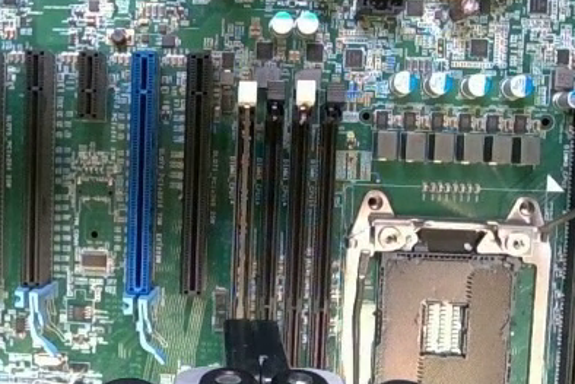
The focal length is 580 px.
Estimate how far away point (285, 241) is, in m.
0.219
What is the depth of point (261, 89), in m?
0.212
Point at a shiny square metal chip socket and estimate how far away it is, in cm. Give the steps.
Pixel: (448, 314)
Opposite edges: (347, 303), (550, 313)
Apparent size = sqrt((550 - 347)**2 + (313 - 303)**2) = 203 px
True size ~ 7.6 cm
Distance = focal length * true size / apparent size = 580 * 7.6 / 203 = 21.7 cm
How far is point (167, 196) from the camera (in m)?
0.223
